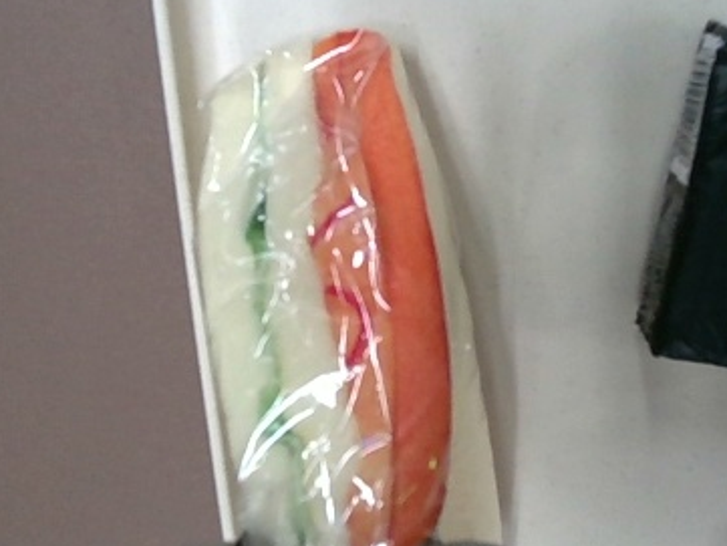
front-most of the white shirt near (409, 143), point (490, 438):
Not in this picture
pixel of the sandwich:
(345, 337)
